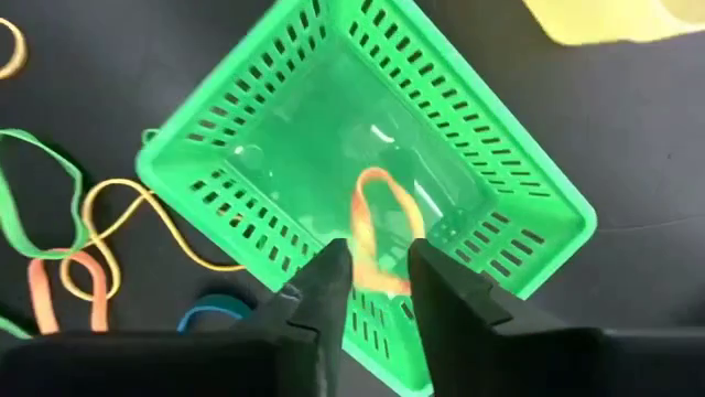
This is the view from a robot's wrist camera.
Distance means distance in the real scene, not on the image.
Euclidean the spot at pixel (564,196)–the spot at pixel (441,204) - 2.5 inches
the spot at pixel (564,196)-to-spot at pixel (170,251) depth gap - 1.7 inches
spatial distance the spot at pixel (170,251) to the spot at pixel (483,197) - 6.7 inches
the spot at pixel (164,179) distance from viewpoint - 5.1 inches
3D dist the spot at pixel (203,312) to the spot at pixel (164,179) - 3.8 inches
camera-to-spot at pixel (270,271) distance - 5.5 inches
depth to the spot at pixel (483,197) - 7.7 inches
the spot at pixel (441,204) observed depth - 7.6 inches
